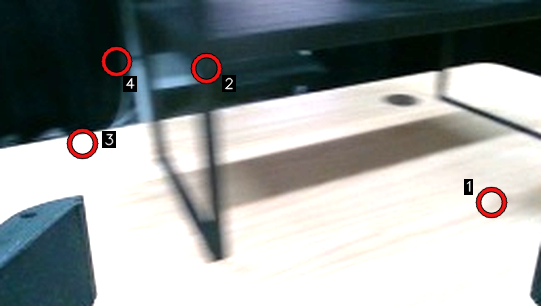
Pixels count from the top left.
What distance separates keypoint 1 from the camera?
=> Relative to the camera, keypoint 1 sits at a depth of 404 mm.
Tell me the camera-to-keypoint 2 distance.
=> Keypoint 2 sits 308 mm from the camera.
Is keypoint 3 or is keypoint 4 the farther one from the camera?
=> Between keypoint 3 and keypoint 4, the one lying at greater depth is keypoint 4.
